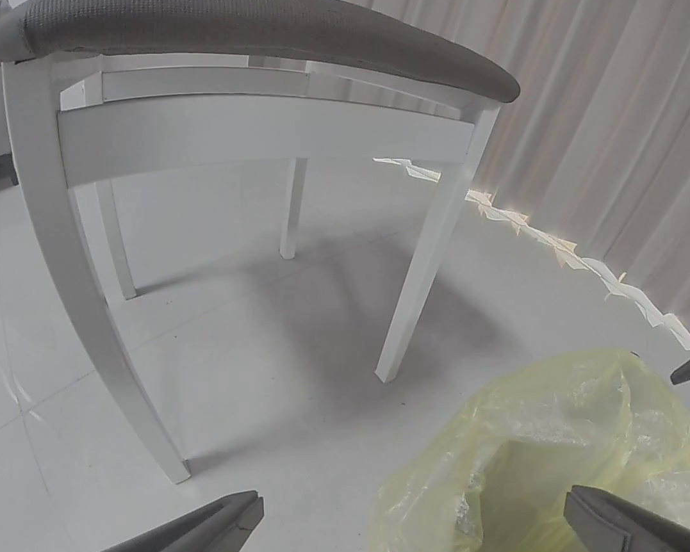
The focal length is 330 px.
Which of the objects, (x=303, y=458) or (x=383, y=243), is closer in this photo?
(x=303, y=458)

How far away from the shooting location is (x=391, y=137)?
0.253 m

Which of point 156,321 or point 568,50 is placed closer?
point 156,321

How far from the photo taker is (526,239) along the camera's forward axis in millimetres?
1147

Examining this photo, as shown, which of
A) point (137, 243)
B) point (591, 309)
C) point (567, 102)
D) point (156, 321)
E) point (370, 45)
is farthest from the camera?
point (567, 102)

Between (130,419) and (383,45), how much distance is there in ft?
1.108

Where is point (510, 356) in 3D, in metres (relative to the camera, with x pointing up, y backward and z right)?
(-0.158, -0.605, 0.335)

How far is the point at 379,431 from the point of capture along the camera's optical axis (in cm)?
43.7

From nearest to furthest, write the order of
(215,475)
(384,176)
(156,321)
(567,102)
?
1. (215,475)
2. (156,321)
3. (567,102)
4. (384,176)

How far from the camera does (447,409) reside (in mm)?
480

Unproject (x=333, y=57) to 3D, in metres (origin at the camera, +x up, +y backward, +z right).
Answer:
(0.126, -0.179, -0.010)

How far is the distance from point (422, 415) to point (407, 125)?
1.316 ft

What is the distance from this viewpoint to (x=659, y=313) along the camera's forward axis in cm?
87.9

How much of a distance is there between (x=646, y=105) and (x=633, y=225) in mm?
432

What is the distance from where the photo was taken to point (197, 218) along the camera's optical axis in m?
0.839

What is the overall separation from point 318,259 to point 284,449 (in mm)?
452

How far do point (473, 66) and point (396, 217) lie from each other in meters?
0.821

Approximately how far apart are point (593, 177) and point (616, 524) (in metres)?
1.299

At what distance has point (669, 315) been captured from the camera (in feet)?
2.834

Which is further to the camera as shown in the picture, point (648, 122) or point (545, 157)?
point (545, 157)

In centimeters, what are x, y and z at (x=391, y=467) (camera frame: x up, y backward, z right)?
(-25.5, -39.3, 5.6)

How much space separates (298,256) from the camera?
766 millimetres

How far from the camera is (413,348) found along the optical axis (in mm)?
584
